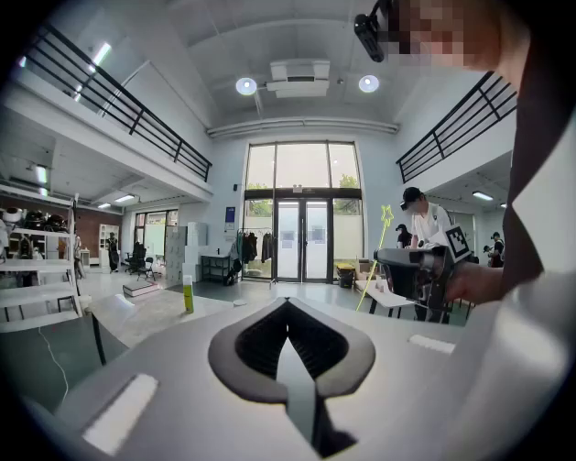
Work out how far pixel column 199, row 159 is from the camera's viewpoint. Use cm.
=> 348.0 cm
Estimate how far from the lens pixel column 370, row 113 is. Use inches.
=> 136.0 in
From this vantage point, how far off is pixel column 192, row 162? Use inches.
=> 126.5 in
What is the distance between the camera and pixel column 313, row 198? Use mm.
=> 3909 mm
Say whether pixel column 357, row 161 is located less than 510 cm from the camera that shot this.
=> Yes
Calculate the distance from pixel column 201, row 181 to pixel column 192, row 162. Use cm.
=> 67.1 cm
